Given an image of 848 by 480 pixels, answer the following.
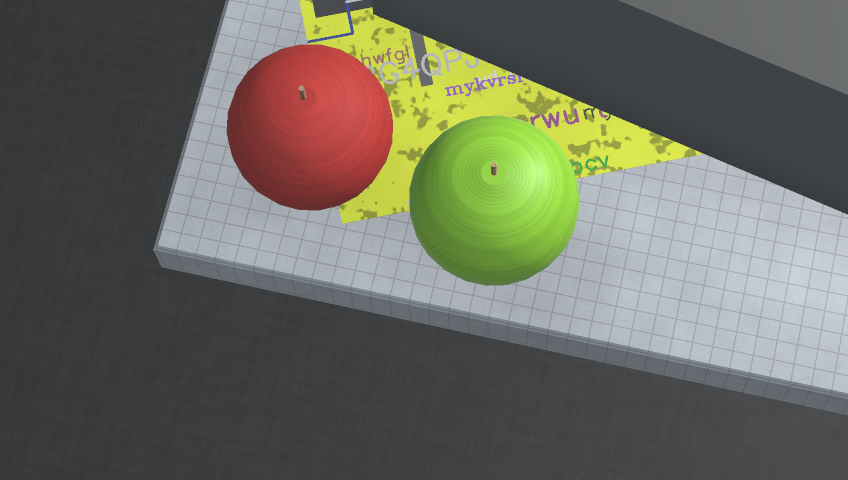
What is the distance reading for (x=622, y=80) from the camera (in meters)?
0.932

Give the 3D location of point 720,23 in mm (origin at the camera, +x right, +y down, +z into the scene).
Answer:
(141, -103, 983)

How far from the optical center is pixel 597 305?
943mm

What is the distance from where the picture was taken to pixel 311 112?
90.4 centimetres

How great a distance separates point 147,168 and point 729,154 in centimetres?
98.1

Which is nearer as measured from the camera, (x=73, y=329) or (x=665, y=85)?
(x=665, y=85)

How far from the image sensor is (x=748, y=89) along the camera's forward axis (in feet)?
2.890

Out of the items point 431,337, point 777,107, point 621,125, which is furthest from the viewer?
point 431,337

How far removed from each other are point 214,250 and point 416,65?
0.131m

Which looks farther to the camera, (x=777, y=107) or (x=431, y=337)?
(x=431, y=337)

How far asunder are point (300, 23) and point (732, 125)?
216 mm

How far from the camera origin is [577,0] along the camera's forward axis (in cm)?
87.8

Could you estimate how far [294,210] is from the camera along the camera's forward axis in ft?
3.159

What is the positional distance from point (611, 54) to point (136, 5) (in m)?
1.062

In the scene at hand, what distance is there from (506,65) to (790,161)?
0.142 metres

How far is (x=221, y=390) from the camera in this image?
1.783 metres

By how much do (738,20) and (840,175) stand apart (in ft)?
0.349

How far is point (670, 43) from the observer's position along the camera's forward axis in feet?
2.871

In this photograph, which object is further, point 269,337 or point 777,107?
point 269,337

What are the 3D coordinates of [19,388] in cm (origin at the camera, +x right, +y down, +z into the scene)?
(-35.0, 12.8, 179.0)

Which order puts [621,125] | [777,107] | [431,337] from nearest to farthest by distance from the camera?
1. [777,107]
2. [621,125]
3. [431,337]

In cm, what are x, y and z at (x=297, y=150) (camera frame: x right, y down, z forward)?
(-5.5, -3.9, 90.4)

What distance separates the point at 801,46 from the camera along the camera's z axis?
97.8 cm
